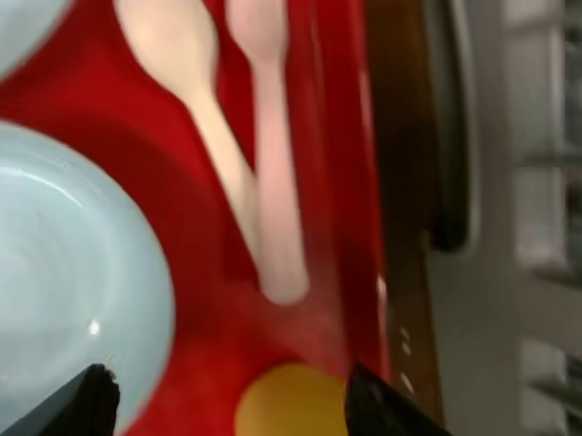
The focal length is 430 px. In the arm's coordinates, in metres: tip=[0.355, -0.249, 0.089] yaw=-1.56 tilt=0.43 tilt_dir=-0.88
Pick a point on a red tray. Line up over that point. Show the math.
Red tray: pixel (81, 95)
Spot straight below the gripper: (156, 274)
Gap right in the picture ≈ -0.027 m
Gap up in the picture ≈ 0.072 m
Picture right, in the arm's axes = (cos(yaw), sin(yaw)) = (cos(-1.56), sin(-1.56)) = (0.011, -1.000)
Picture up, in the arm's axes = (-sin(yaw), cos(yaw)) = (1.000, 0.011)
Move = gap right · picture right + gap up · picture up = -0.027 · (0.011, -1.000) + 0.072 · (1.000, 0.011) = (0.072, 0.028) m
Target = tip + move = (0.355, -0.249) + (0.072, 0.028) = (0.427, -0.221) m
Length of the move = √(0.072² + 0.028²) = 0.077 m
Lined up before the move (within 0.02 m)? 0.077 ≥ 0.02, so no
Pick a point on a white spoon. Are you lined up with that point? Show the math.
White spoon: pixel (259, 28)
Spot straight below the gripper: (156, 274)
Gap right in the picture ≈ 0.041 m
Gap up in the picture ≈ 0.101 m
Picture right, in the arm's axes = (cos(yaw), sin(yaw)) = (cos(-1.56), sin(-1.56)) = (0.011, -1.000)
Picture up, in the arm's axes = (-sin(yaw), cos(yaw)) = (1.000, 0.011)
Move = gap right · picture right + gap up · picture up = 0.041 · (0.011, -1.000) + 0.101 · (1.000, 0.011) = (0.101, -0.040) m
Target = tip + move = (0.355, -0.249) + (0.101, -0.040) = (0.456, -0.289) m
Length of the move = √(0.101² + (-0.040)²) = 0.109 m
Lined up (within 0.02 m)? 0.109 ≥ 0.02, so no
